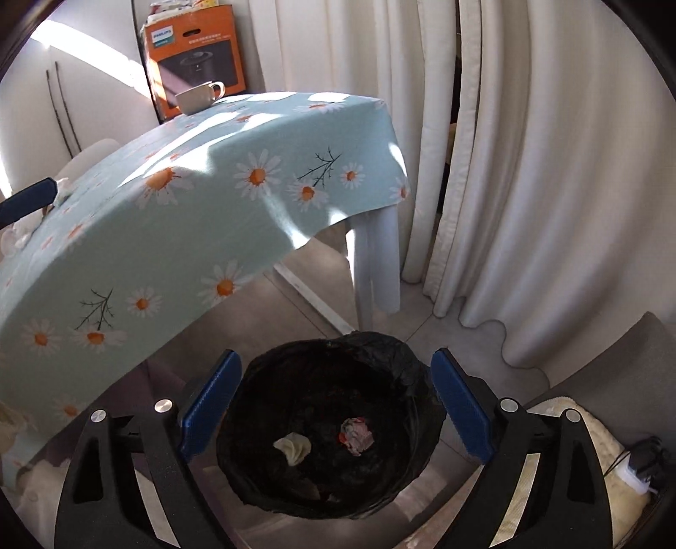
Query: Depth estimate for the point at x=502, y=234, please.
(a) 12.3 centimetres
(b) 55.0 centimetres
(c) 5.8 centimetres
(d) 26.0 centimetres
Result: (b)
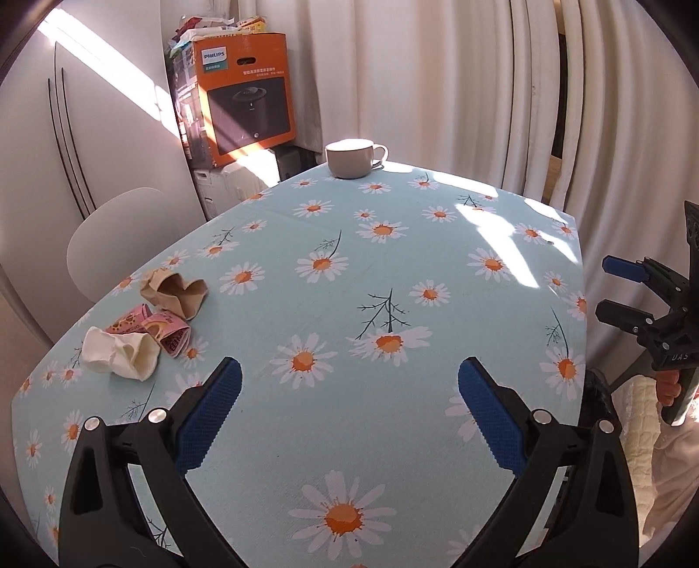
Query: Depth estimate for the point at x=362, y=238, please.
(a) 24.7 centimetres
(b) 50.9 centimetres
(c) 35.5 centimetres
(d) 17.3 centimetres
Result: (c)
